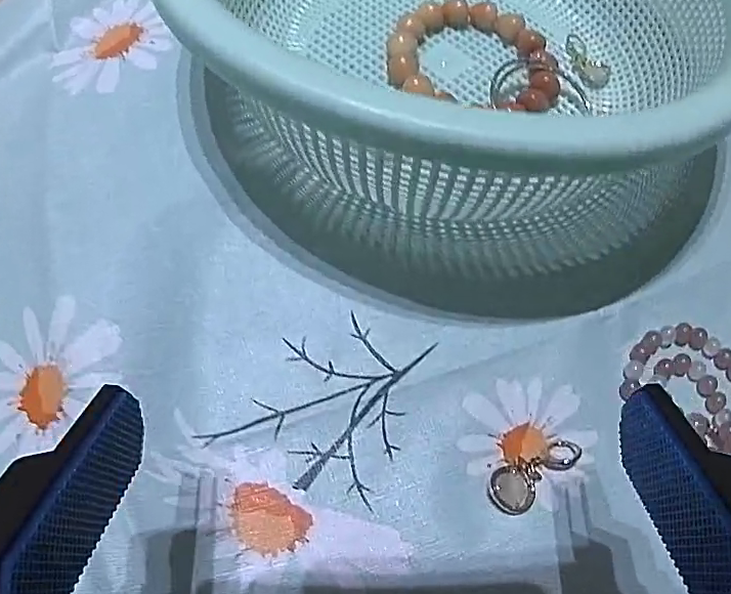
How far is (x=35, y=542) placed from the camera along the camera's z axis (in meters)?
0.074

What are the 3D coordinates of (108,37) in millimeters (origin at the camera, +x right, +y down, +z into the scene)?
(-107, -104, 228)

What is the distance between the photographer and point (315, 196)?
0.201 metres

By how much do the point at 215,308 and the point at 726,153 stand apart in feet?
0.654

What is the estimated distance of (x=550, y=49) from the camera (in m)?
0.240

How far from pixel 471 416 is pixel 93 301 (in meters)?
0.116

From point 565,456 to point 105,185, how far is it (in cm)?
16.7

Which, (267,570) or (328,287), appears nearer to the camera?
(267,570)

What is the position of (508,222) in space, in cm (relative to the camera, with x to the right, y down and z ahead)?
(4.6, -2.4, 20.1)

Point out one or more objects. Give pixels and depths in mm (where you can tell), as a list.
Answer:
- daisy-print cloth (174, 329): 179 mm
- pink bead bracelet (698, 371)
- mint green mesh basket (687, 145)
- orange bead bracelet (452, 14)
- small silver pendant (518, 478): 167 mm

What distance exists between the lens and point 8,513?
0.249ft

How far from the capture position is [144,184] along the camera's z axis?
19.7 cm

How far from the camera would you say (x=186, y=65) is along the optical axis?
22.1 centimetres

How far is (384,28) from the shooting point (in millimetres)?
236

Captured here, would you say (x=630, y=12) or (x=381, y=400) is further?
(x=630, y=12)

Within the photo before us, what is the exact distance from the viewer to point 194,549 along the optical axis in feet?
0.506

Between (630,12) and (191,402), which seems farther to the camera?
(630,12)

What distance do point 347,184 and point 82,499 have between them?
0.123m
